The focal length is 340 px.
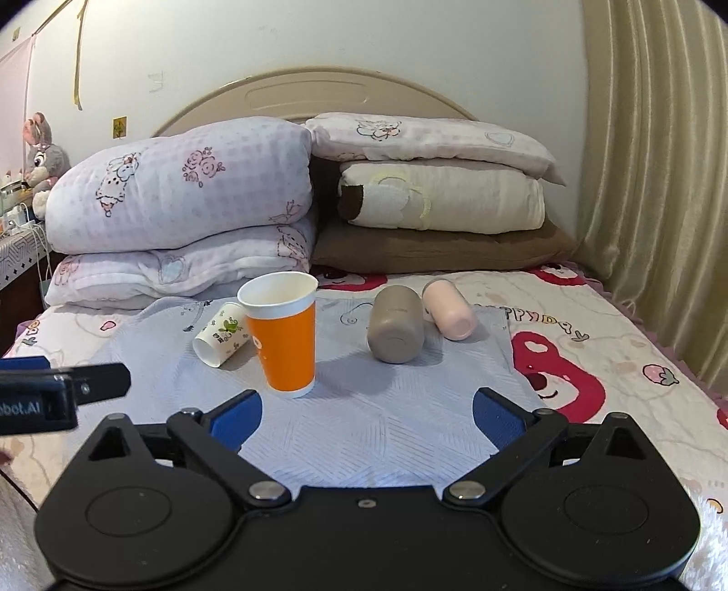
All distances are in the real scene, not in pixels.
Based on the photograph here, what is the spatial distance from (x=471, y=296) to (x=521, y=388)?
29.6cm

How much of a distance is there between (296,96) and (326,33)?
0.27 m

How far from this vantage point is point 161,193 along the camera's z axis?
51.1 centimetres

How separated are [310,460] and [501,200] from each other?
2.143 ft

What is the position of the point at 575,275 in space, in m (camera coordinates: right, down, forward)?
(0.542, -0.105, 0.753)

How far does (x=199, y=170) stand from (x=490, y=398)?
0.59 m

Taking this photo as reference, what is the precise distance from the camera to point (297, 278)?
0.39 m

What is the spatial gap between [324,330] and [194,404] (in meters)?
0.23

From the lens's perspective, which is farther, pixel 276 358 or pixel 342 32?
pixel 342 32

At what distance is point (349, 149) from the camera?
0.65 metres

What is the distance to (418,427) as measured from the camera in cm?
35.1

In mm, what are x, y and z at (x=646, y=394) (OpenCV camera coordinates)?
(450, 127, 394)

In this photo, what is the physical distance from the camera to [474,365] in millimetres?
448

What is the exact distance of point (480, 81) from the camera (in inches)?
36.96

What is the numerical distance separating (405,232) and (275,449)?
0.55 m

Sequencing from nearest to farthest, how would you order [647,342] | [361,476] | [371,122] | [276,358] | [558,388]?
[361,476]
[276,358]
[558,388]
[647,342]
[371,122]

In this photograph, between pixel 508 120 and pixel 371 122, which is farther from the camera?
pixel 508 120

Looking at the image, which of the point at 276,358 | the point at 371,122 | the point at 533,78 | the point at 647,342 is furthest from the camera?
the point at 533,78

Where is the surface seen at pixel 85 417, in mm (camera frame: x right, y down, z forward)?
(-373, 134, 318)

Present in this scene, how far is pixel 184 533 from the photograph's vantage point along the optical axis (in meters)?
0.04

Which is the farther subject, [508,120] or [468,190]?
[508,120]

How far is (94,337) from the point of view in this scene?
0.51 meters

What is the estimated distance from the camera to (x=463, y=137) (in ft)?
2.15
